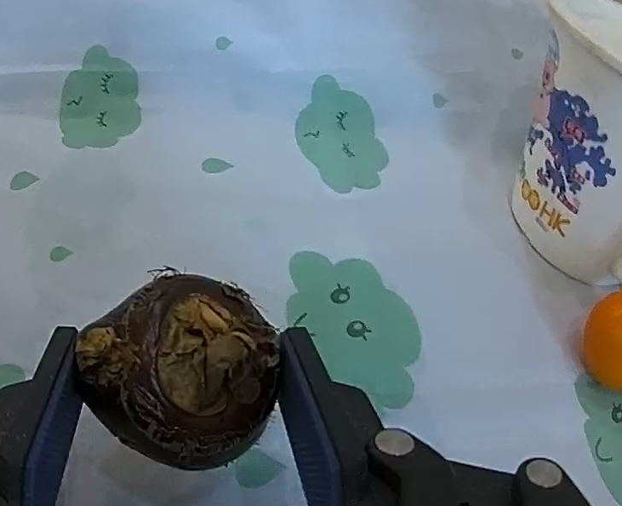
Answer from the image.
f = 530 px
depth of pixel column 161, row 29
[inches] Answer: 9.7 in
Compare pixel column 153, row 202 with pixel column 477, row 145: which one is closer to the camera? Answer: Pixel column 153, row 202
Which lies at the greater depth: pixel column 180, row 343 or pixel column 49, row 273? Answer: Pixel column 49, row 273
